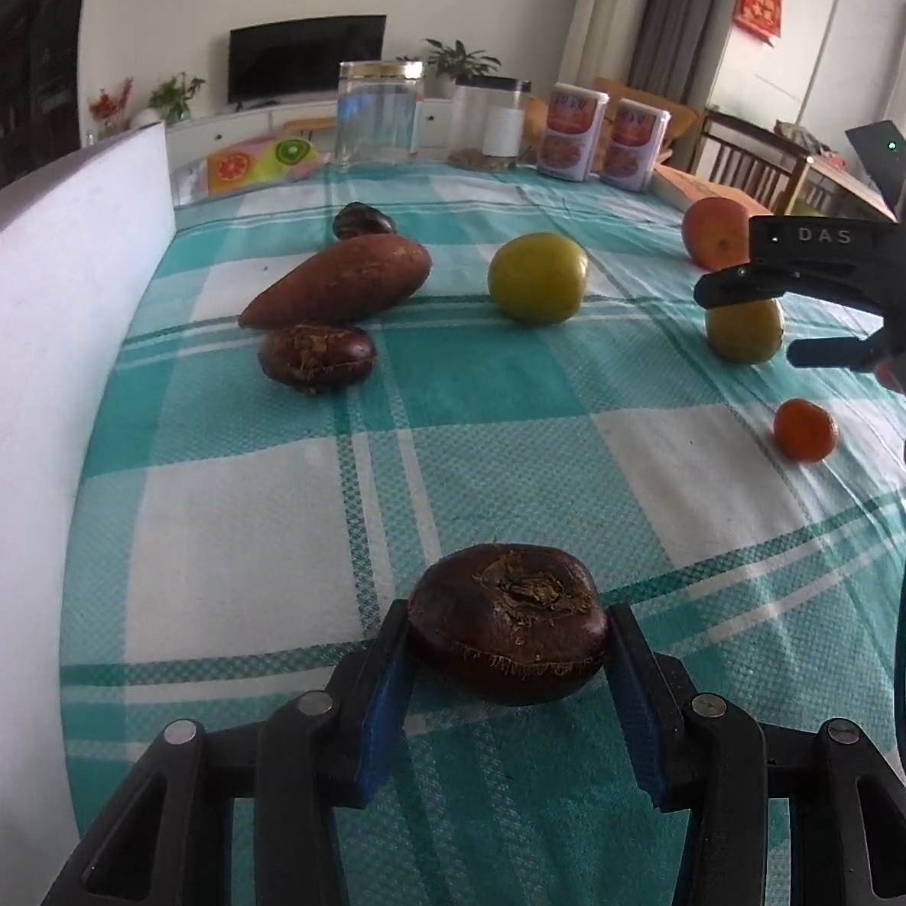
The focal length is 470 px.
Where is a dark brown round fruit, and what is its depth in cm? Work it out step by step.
Location: (511, 622)
Edge pixels: (410, 625), (606, 625)
Size in pixels = 606 − 410 = 196 px
Real size ≈ 4.4 cm
Depth = focal length × real size / size in pixels = 470 × 4.4 / 196 = 10.6 cm
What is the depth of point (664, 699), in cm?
7.8
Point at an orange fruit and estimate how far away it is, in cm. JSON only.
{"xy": [804, 430], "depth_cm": 18.6}
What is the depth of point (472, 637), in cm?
9.4
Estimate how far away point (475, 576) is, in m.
0.104
